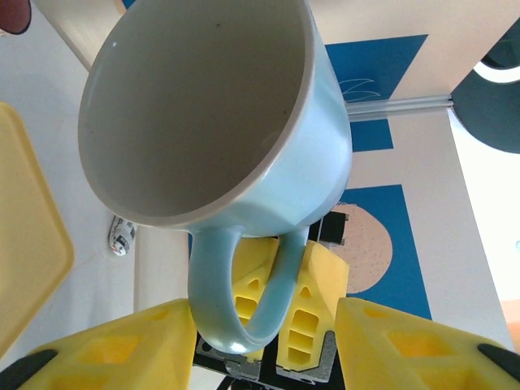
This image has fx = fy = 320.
If the gripper always grabs whichever remaining object is closest to the camera, would it grab the handle at 210,288 later than the blue mug at 161,137? -> no
If this scene were split into depth-ordered layers for compositing, would the layer for the handle at 210,288 sit above the layer for the blue mug at 161,137? -> yes
If the blue mug at 161,137 is the target, which direction of camera turn would correct the aim, left or right? -> left
